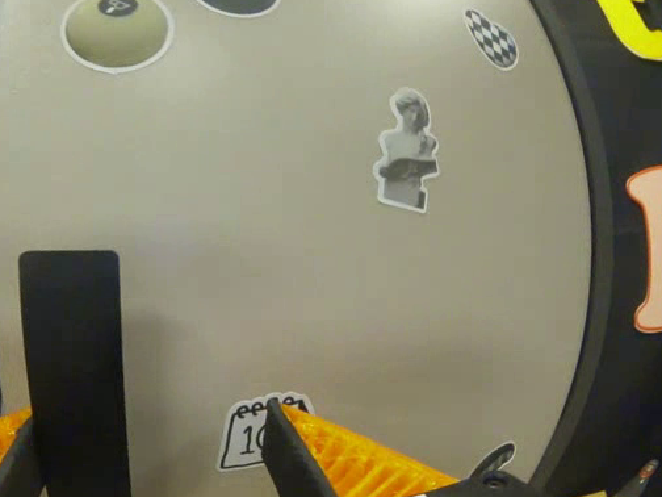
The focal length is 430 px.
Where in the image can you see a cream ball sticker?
[118,29]

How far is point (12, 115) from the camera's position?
0.413 ft

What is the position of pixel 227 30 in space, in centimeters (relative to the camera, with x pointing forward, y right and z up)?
(17.4, -3.9, 11.6)

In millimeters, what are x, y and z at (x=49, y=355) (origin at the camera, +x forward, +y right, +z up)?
(106, -82, -39)

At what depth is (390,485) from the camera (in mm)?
100

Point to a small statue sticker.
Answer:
(407,150)

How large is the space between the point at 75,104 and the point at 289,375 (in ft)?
0.522

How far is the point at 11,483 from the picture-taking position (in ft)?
0.242

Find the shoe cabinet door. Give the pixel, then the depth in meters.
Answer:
(288,187), 0.183 meters

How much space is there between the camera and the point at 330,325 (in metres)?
0.191

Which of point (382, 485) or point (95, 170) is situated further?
point (95, 170)

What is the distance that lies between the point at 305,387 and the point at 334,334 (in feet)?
0.097

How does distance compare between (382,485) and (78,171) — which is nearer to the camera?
(382,485)

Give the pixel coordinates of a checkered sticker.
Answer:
[491, 38]

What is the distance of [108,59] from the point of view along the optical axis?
14.7cm

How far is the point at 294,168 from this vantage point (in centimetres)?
18.5

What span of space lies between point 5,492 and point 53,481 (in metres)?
0.040

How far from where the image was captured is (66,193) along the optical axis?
0.449 feet

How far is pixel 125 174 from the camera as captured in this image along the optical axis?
0.149m

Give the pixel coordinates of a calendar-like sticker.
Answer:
[251, 431]

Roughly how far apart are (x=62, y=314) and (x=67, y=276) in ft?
0.045

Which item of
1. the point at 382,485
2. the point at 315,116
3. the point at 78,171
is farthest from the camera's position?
the point at 315,116
